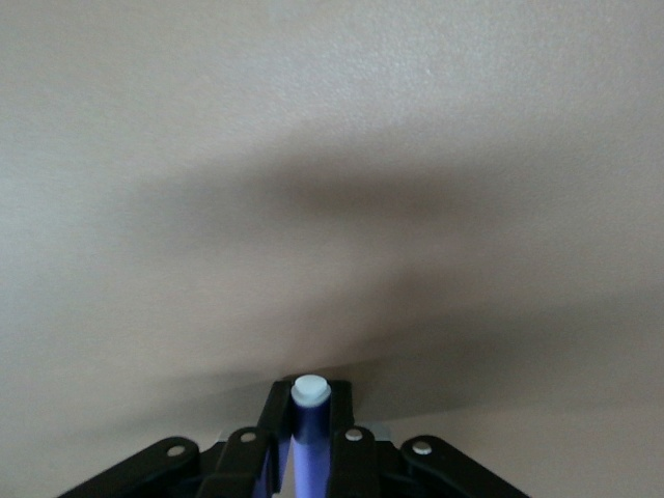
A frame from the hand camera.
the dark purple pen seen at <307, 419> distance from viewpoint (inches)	5.5
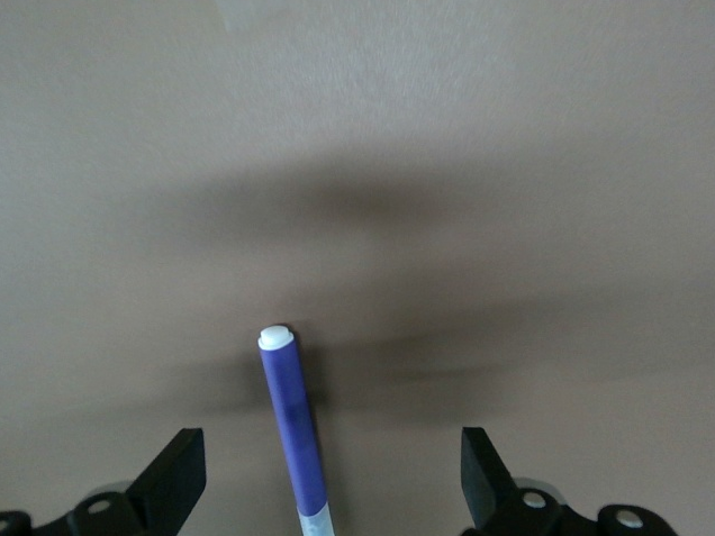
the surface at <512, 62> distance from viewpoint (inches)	6.2
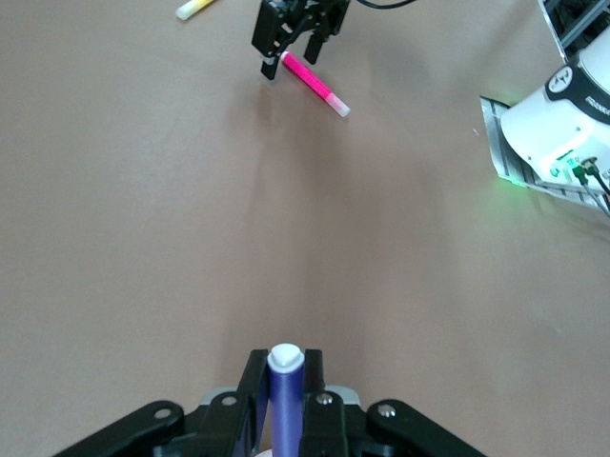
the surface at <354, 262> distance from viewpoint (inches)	16.7
